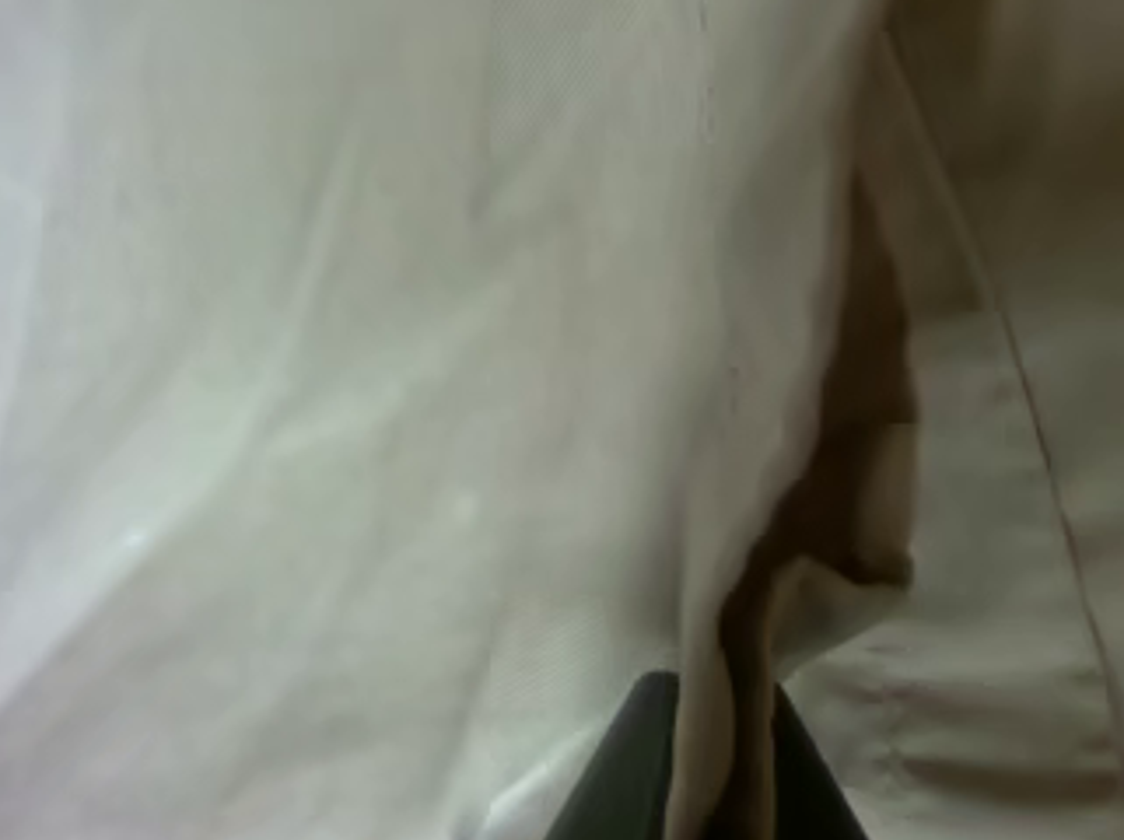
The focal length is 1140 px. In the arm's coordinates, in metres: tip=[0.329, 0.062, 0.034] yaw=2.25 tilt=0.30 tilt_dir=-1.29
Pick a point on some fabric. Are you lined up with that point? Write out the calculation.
Fabric: at (236, 92)
Going straight down, the gripper lands at: (801, 516)
Offset right in the image ≈ -0.074 m
Offset up in the image ≈ 0.045 m
Image right, in the arm's axes = (cos(yaw), sin(yaw)) = (cos(2.25), sin(2.25)) = (-0.628, 0.778)
Image up, in the arm's axes = (-sin(yaw), cos(yaw)) = (-0.778, -0.628)
Move = offset right · image right + offset up · image up = -0.074 · (-0.628, 0.778) + 0.045 · (-0.778, -0.628) = (0.011, -0.086) m
Goal = tip + move = (0.329, 0.062) + (0.011, -0.086) = (0.340, -0.024) m
Distance to move = √(0.011² + (-0.086)²) = 0.087 m
Lined up (within 0.02 m)? 0.087 ≥ 0.02, so no
